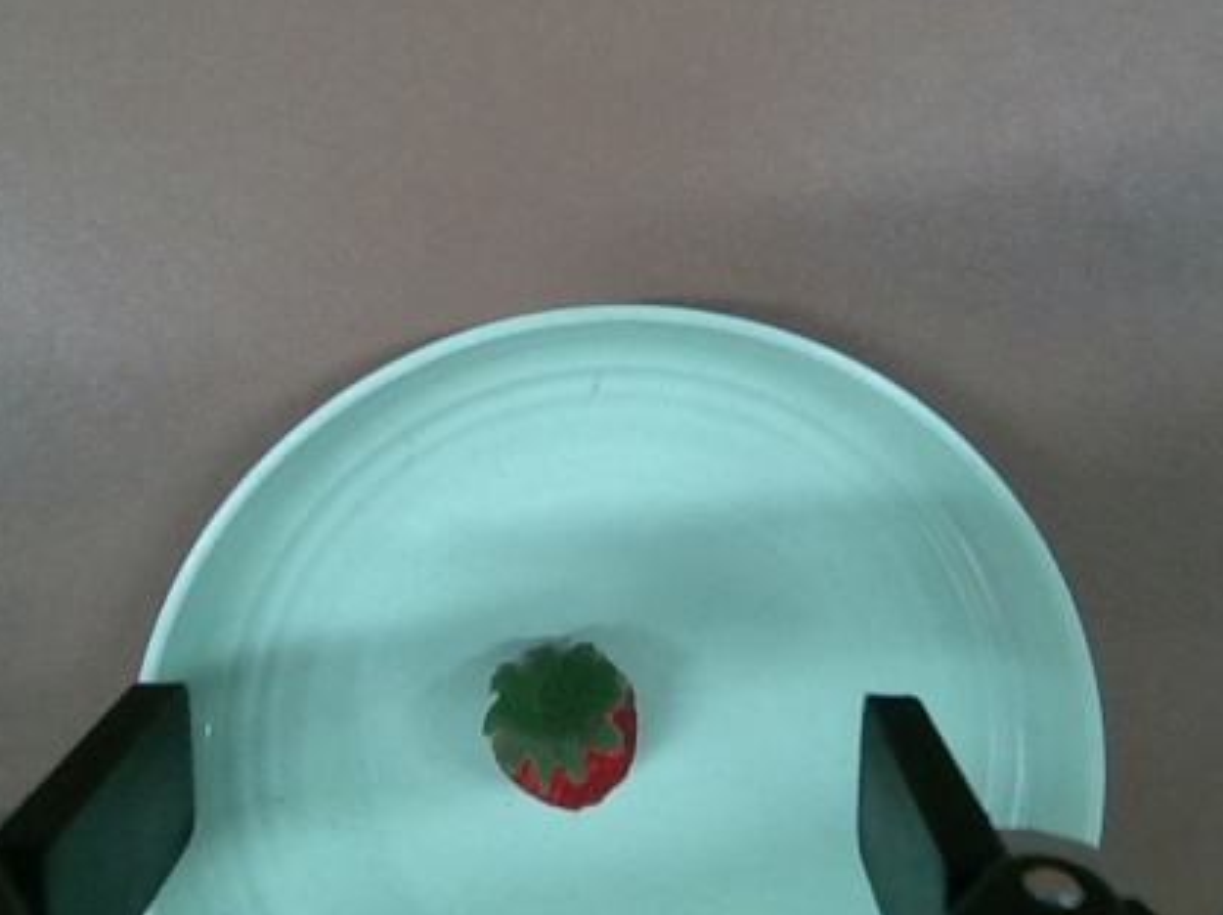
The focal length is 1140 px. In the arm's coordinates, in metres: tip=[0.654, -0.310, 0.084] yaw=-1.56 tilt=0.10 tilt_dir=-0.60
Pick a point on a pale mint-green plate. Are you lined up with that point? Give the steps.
Pale mint-green plate: at (678, 488)
Spot straight below the gripper: (531, 608)
Gap right in the picture ≈ 0.032 m
Gap up in the picture ≈ 0.026 m
Picture right, in the arm's axes = (cos(yaw), sin(yaw)) = (cos(-1.56), sin(-1.56)) = (0.011, -1.000)
Picture up, in the arm's axes = (-sin(yaw), cos(yaw)) = (1.000, 0.011)
Move = gap right × picture right + gap up × picture up = 0.032 × (0.011, -1.000) + 0.026 × (1.000, 0.011) = (0.026, -0.032) m
New position = tip + move = (0.654, -0.310) + (0.026, -0.032) = (0.680, -0.342) m
Distance to move = √(0.026² + (-0.032)²) = 0.041 m
Lined up (within 0.02 m)? 0.041 ≥ 0.02, so no
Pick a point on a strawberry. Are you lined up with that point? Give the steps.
Strawberry: at (561, 722)
Spot straight below the gripper: (531, 608)
Gap right in the picture ≈ 0.006 m
Gap up in the picture ≈ -0.017 m
Picture right, in the arm's axes = (cos(yaw), sin(yaw)) = (cos(-1.56), sin(-1.56)) = (0.011, -1.000)
Picture up, in the arm's axes = (-sin(yaw), cos(yaw)) = (1.000, 0.011)
Move = gap right × picture right + gap up × picture up = 0.006 × (0.011, -1.000) + (-0.017) × (1.000, 0.011) = (-0.017, -0.006) m
New position = tip + move = (0.654, -0.310) + (-0.017, -0.006) = (0.637, -0.316) m
Distance to move = √((-0.017)² + (-0.006)²) = 0.018 m
Lined up (within 0.02 m)? 0.018 < 0.02, so yes
